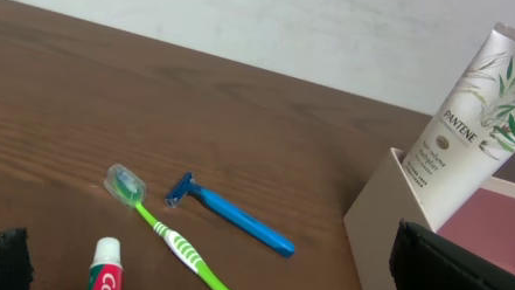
Prompt: In Hebrew reading order, which of the red toothpaste tube seen at 105,269 or the white tube seen at 513,88 would be read first?
Response: the white tube

Prompt: A graduated filter darkens the photo progressively toward its bottom edge. Which of the red toothpaste tube seen at 105,269 or the toothbrush seen at 124,185 gets darkened more?
Response: the red toothpaste tube

Prompt: Which would a vertical shutter slit moving right-to-left across the frame expose last, the toothbrush seen at 124,185 or the blue razor handle seen at 217,204?
Response: the toothbrush

Prompt: Approaching the blue razor handle seen at 217,204 to sweep it over to the toothbrush seen at 124,185: come at it from the left or right, in camera terms?
Response: right

Prompt: Pulling the red toothpaste tube seen at 105,269 toward the side edge of the photo it's closest to: left or right?
Response: left

